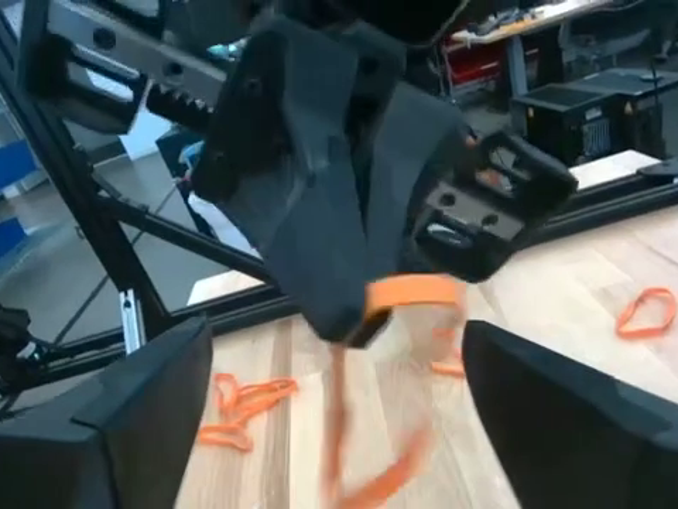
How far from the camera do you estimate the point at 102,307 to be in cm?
268.7

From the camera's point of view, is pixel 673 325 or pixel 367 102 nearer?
pixel 367 102

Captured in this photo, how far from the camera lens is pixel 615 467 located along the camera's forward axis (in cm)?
6.7

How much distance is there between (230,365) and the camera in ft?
1.841

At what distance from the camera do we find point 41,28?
0.123 meters

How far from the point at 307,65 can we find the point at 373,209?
4.3 centimetres

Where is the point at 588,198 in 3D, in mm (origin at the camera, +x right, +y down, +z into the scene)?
(334, -75, 647)

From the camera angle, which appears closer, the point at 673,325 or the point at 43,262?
the point at 673,325

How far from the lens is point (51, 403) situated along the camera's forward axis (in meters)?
0.060

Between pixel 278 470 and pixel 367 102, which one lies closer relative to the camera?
pixel 367 102

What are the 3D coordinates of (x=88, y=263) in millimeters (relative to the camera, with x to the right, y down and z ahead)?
(-1952, 71, 3382)

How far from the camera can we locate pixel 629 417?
0.067m

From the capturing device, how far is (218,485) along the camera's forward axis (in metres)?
0.410

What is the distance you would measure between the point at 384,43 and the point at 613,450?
0.128 meters

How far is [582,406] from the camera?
0.237 feet

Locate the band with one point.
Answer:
(415, 294)

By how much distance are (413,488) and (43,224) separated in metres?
4.743
